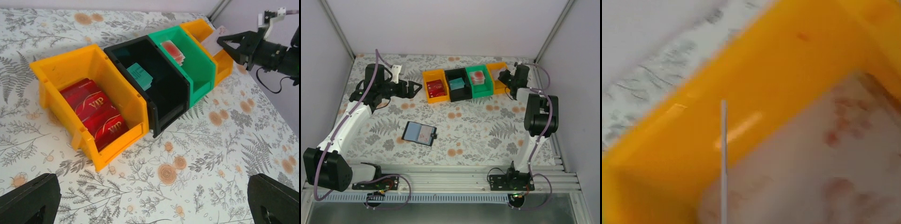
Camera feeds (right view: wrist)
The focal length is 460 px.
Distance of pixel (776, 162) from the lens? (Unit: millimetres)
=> 179 millimetres
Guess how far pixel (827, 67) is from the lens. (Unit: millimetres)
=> 172 millimetres
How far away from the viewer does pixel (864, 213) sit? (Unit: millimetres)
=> 151 millimetres
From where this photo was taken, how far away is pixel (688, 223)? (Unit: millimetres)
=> 185 millimetres
